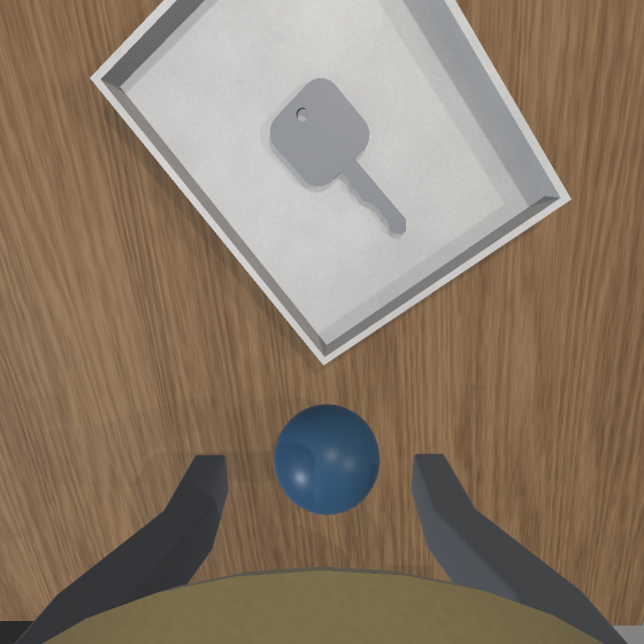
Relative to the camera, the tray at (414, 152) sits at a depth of 145 mm.
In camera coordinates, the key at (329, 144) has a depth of 143 mm.
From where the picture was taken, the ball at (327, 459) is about 147 mm away.
